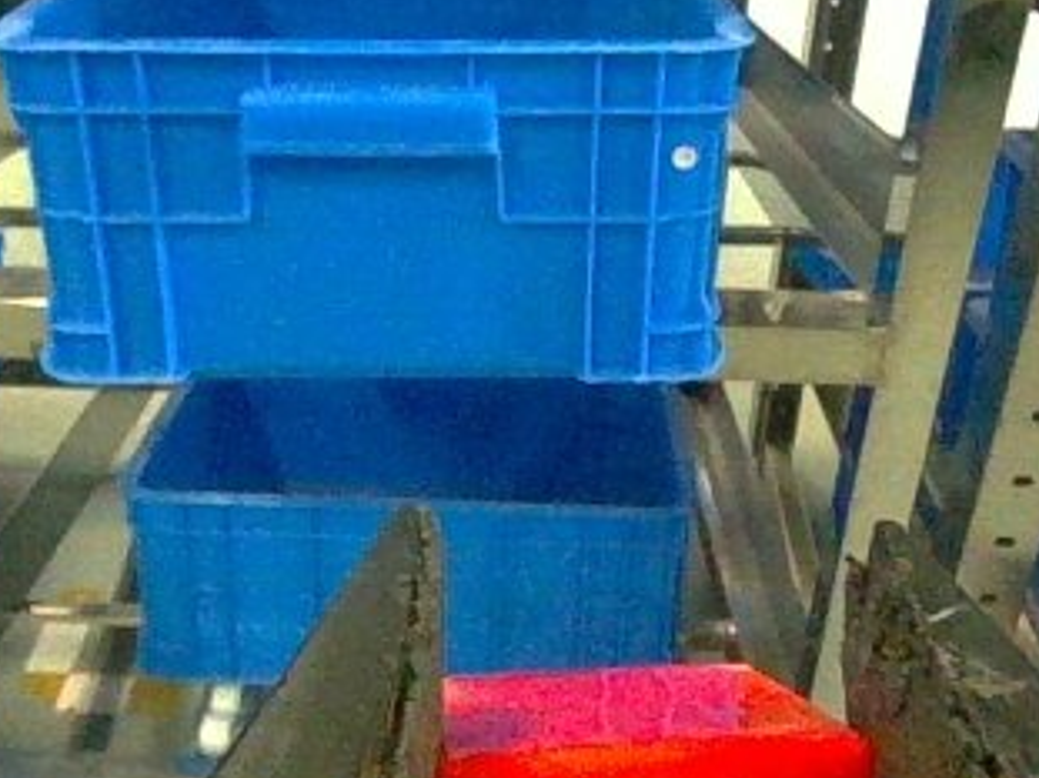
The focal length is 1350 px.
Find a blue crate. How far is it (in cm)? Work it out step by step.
Position in the image: (355, 131)
Opposite edges: (28, 137), (727, 133)
Apparent span = √((727 - 28)² + (137 - 133)²) = 699 px
Physical span ≈ 29.8 cm
Depth = focal length × physical span / apparent span = 1350 × 29.8 / 699 = 57.6 cm
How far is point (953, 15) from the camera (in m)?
0.626
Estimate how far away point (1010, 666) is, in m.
0.080
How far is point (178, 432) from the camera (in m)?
1.095
